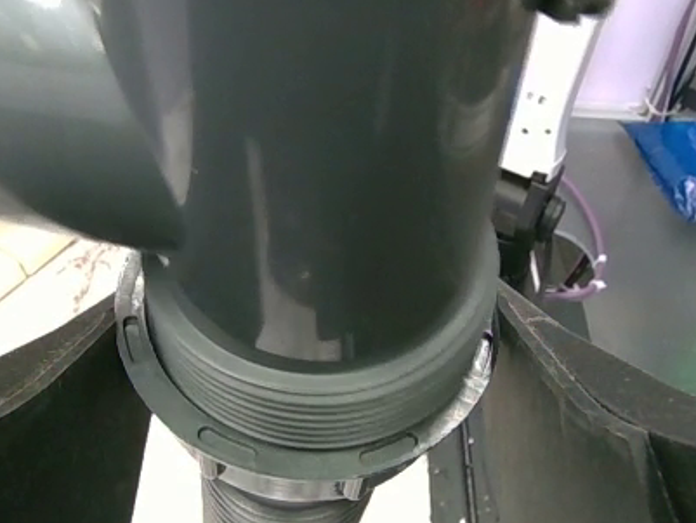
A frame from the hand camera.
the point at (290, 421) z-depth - 10.1 centimetres.
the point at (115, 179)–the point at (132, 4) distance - 2.3 centimetres.
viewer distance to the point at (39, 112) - 7.2 centimetres.
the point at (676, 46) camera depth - 81.0 centimetres.
